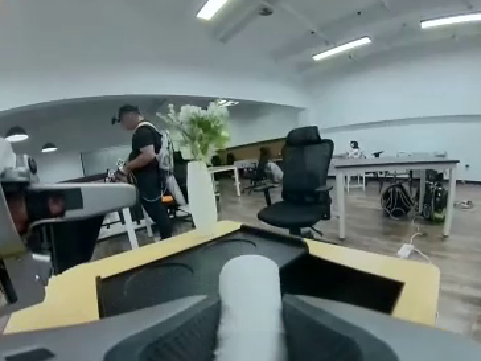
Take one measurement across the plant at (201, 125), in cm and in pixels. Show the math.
Physical span ≈ 14.4 cm
Opposite edges: (182, 105), (222, 146)
Span in the image = √((222 − 182)² + (146 − 105)²) = 57 px
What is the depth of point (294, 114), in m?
5.54
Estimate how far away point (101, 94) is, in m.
2.29
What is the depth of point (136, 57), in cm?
253.0
